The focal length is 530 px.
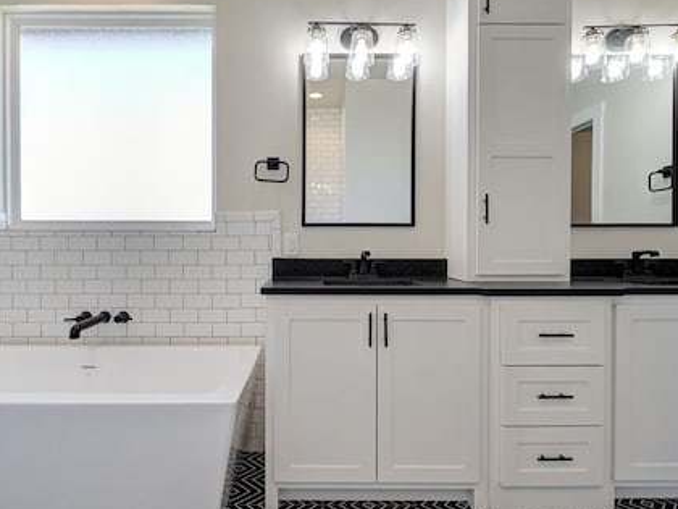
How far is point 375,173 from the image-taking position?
2743mm

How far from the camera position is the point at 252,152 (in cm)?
270

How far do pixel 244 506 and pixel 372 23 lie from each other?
236 cm

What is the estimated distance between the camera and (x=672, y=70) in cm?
282

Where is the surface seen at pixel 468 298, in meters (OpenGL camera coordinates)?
(0.53, -0.18, -2.21)

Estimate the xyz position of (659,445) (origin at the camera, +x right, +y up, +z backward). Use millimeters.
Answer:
(1321, -789, -2299)

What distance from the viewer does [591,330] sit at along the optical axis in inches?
87.2

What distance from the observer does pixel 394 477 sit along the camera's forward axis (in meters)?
2.21

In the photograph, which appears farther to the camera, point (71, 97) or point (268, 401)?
point (71, 97)

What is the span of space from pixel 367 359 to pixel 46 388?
1.63m

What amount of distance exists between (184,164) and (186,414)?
1472mm

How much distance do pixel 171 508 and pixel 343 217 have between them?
153 cm

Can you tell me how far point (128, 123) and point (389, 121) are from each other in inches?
55.3

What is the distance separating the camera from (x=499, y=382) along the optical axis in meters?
2.19

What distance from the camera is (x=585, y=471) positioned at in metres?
2.21

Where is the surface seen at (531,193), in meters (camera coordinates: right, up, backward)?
(0.85, 0.27, -2.40)

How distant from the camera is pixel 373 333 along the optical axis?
2.19m

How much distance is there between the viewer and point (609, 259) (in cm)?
284

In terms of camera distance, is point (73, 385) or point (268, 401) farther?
point (73, 385)

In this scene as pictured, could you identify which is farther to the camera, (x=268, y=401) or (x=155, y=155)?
(x=155, y=155)

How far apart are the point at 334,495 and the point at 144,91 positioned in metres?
2.23
